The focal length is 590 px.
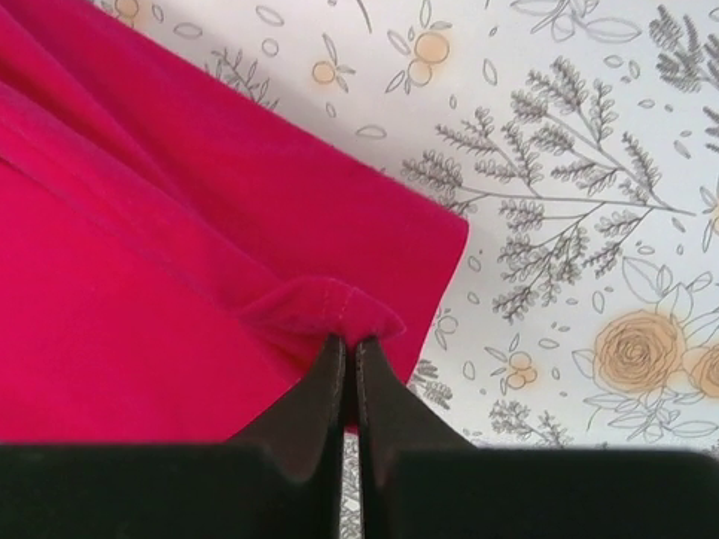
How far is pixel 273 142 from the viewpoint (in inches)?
8.79

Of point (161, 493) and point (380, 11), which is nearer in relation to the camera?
point (161, 493)

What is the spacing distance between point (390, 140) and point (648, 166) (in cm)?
10.4

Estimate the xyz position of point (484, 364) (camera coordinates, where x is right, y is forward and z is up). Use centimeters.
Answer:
(5.5, 25.9, -4.2)

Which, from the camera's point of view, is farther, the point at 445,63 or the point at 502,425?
the point at 502,425

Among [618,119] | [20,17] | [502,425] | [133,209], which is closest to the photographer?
[133,209]

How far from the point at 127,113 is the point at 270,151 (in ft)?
0.175

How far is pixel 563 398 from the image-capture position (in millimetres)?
263

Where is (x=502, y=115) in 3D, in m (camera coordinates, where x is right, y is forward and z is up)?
(0.056, 0.229, 0.060)

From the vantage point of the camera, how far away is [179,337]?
250 mm

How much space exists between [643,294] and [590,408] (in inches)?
2.26

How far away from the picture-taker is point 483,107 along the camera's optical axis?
0.749ft

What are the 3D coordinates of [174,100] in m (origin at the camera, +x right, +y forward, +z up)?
(-0.069, 0.216, 0.063)

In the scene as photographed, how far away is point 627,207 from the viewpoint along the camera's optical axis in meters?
0.238

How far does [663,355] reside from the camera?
0.256 metres

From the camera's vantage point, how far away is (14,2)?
206mm

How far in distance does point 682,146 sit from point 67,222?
0.250m

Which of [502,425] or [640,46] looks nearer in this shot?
[640,46]

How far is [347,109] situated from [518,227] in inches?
3.33

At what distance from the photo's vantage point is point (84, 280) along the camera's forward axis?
245 millimetres

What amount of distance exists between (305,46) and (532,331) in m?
0.151

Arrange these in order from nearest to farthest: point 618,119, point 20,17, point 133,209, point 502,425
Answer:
point 133,209, point 20,17, point 618,119, point 502,425

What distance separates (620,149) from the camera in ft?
0.760
